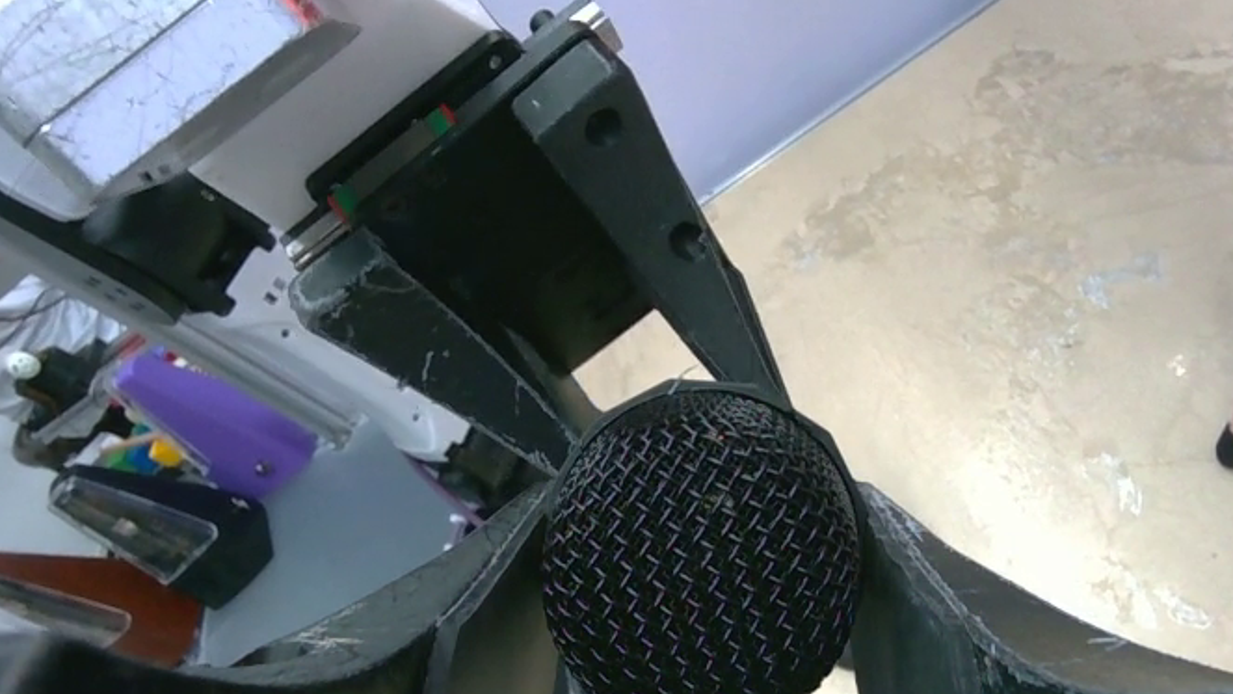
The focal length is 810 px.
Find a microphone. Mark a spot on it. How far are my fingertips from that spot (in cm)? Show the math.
Where the fingertips would meet: pixel (703, 541), depth ≈ 14.8 cm
Microphone: pixel (702, 562), depth ≈ 10.5 cm
Forward = object depth − fingertip depth = 10.5 − 14.8 = -4.3 cm
Right of the fingertips ≈ 0.0 cm
Down from the fingertips ≈ -0.5 cm
Straight-line distance = √(forward² + right² + down²) = √((-4.3)² + 0.0² + (-0.5)²) = 4.3 cm
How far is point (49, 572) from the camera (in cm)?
80.4
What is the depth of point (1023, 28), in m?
0.747
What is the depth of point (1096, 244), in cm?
59.5
